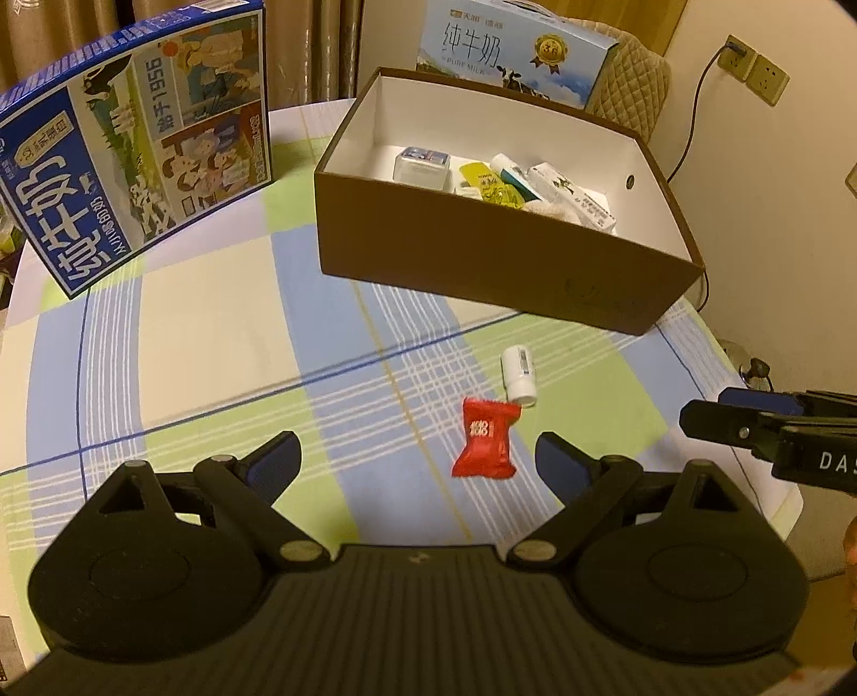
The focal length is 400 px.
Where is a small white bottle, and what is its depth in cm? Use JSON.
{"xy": [518, 371], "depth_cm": 32.5}
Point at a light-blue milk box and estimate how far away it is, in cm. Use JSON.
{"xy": [513, 48], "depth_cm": 42.2}
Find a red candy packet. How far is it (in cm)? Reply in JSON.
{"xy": [486, 445], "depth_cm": 29.6}
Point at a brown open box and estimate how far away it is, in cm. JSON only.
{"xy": [503, 257], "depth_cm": 32.1}
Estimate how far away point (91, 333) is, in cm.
30.0
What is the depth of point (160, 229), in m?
0.352
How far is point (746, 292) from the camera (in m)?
0.670
